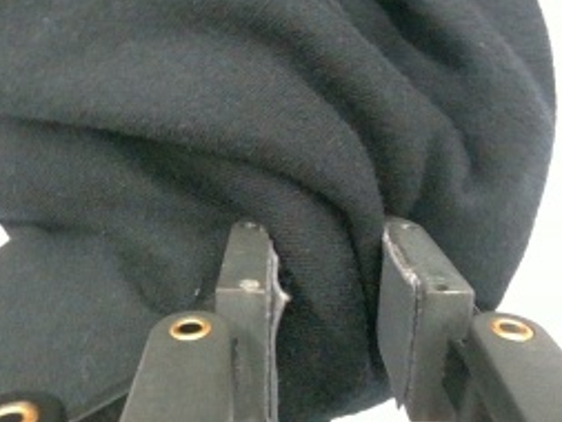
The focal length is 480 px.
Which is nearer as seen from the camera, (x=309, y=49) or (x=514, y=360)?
(x=514, y=360)

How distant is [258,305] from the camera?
0.07 metres

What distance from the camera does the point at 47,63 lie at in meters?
0.09

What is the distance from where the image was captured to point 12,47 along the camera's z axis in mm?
91

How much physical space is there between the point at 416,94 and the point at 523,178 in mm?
31

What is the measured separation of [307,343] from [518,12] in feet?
0.33

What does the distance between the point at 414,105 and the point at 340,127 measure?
20 mm

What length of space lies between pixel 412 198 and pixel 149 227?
2.33 inches

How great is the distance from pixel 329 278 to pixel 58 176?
60 mm

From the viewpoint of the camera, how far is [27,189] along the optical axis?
0.338 feet

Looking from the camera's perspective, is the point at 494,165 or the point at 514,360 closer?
the point at 514,360

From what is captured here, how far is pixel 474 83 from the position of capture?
110 millimetres

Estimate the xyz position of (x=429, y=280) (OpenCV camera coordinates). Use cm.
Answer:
(2.4, 1.1, 7.7)

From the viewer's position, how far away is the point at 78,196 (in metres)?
0.10

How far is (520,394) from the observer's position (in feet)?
0.20

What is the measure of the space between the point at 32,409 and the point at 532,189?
0.11m

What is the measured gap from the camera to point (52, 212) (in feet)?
0.35

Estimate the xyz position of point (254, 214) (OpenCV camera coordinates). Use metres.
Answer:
(-0.005, 0.001, 0.097)

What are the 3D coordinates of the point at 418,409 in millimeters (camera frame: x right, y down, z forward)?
(23, 33, 79)

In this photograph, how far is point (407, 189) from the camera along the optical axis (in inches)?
4.29
